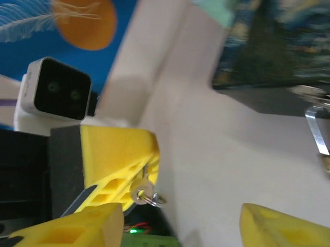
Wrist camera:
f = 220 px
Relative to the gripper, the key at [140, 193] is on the left.
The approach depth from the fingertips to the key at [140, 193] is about 3 cm.
